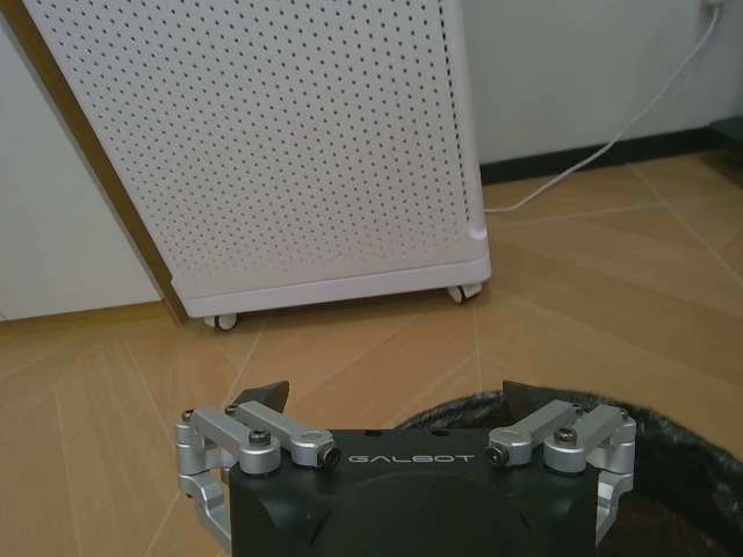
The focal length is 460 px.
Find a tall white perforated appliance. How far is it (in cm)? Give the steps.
Pixel: (287, 142)
Edge pixels: (111, 158), (473, 131)
Size in the image = sqrt((473 - 111)^2 + (158 - 131)^2) = 363 px
Physical size ≈ 54.5 cm
Distance from the camera = focal length * physical size / size in the image = 460 * 54.5 / 363 = 69.1 cm
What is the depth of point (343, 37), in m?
0.57
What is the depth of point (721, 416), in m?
0.53
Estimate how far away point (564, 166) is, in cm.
113.5
